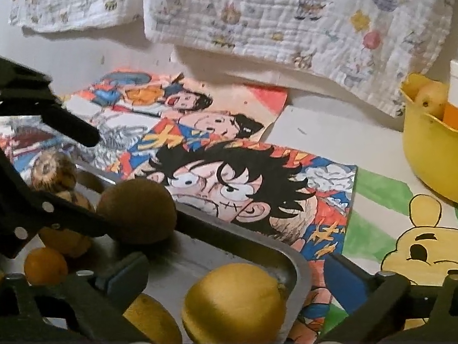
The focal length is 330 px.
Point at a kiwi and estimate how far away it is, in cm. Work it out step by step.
Location: (140, 208)
Opposite edges: (128, 180), (144, 244)
Size in pixels = √((144 - 128)² + (244 - 180)²) = 66 px
Physical size ≈ 5.3 cm
Distance = focal length · physical size / size in pixels = 330 · 5.3 / 66 = 26.5 cm
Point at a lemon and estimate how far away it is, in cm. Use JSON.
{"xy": [236, 303], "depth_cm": 15.8}
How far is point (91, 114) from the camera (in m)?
0.47
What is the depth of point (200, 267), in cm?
24.3
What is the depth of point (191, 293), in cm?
17.1
